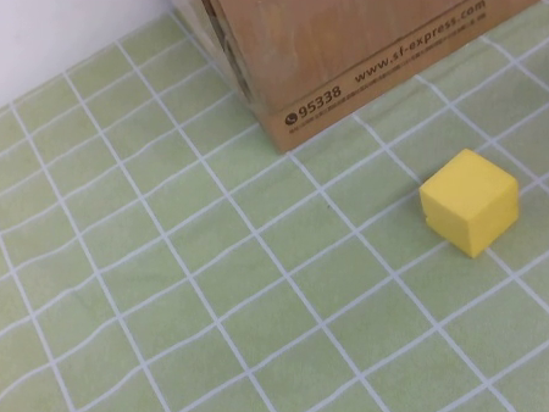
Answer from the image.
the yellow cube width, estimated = 0.049 meters.
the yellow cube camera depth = 0.382 meters.
